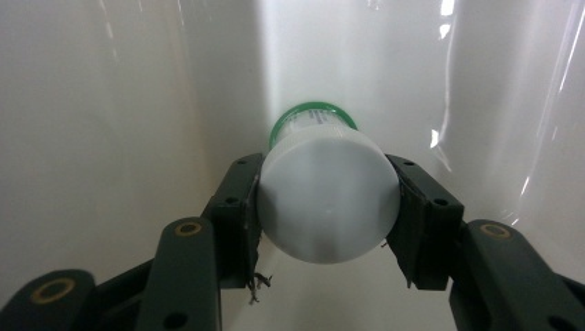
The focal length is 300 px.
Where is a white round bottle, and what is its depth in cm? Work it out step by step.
Location: (324, 203)
Edge pixels: (261, 172), (400, 197)
Span in the image = √((400 - 261)² + (197 - 172)²) = 141 px
True span ≈ 3.9 cm
Distance from the camera = focal length · true span / span in the image = 300 · 3.9 / 141 = 8.3 cm
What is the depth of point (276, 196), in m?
0.083
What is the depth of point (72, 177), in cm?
15.1
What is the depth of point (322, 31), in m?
0.120
